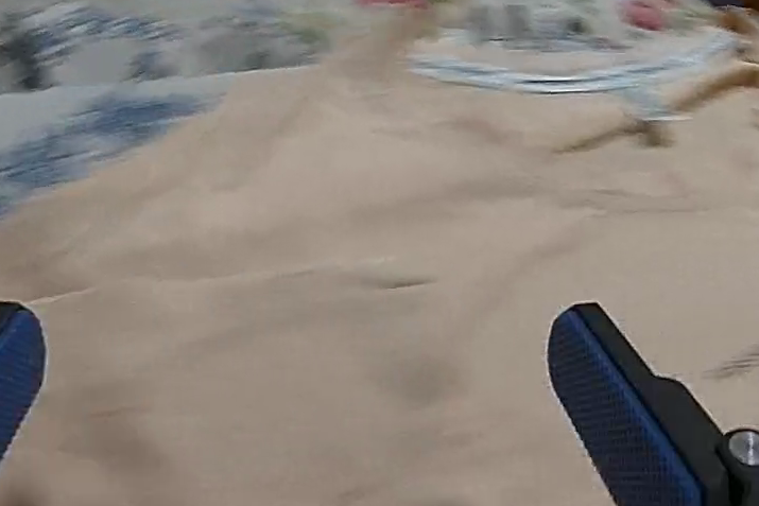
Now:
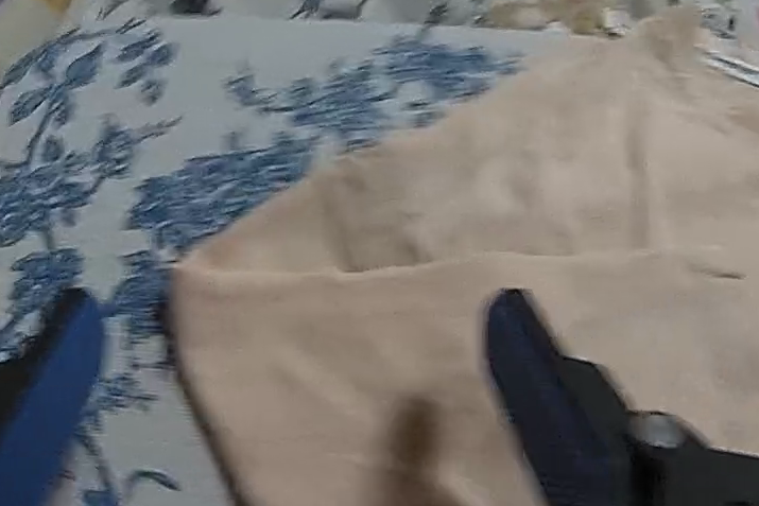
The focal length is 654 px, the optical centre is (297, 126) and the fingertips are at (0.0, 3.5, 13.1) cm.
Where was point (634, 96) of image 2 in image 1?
[318, 119]
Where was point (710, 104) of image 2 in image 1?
[413, 114]
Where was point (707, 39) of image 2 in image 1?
[432, 49]
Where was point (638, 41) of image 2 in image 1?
[336, 65]
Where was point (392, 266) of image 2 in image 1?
[47, 296]
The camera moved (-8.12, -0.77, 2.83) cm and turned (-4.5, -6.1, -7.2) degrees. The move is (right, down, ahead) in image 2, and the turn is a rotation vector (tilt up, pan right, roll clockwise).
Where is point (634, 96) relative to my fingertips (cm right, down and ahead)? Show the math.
Match in image 1: (318, 119)
Lens distortion: too large to triangulate
Estimated depth: about 20.5 cm
Right of the camera: about 11.7 cm
Down from the camera: about -1.0 cm
Offset = (right, down, depth) - fingertips = (11.7, -1.0, 20.5) - (0.0, 3.5, 13.1) = (11.7, -4.5, 7.4) cm
Between the fingers? no
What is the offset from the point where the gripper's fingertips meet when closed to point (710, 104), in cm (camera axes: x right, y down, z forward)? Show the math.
Match in image 1: (413, 114)
Lens distortion: too large to triangulate
Estimated depth: about 20.4 cm
Right of the camera: about 15.1 cm
Down from the camera: about -0.8 cm
Offset = (right, down, depth) - fingertips = (15.1, -0.8, 20.4) - (0.0, 3.5, 13.1) = (15.1, -4.3, 7.3) cm
Between the fingers? no
